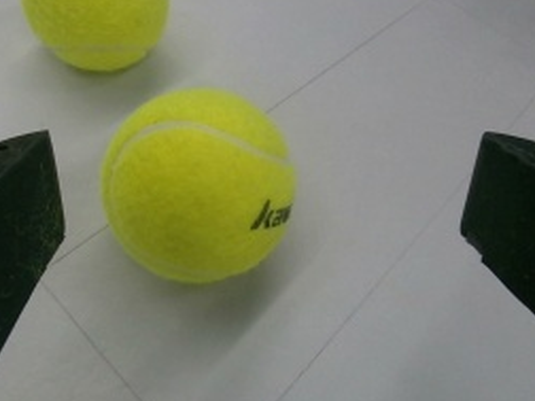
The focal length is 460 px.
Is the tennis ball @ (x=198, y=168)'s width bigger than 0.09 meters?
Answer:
no
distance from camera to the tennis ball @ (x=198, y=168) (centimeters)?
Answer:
13.1 centimeters
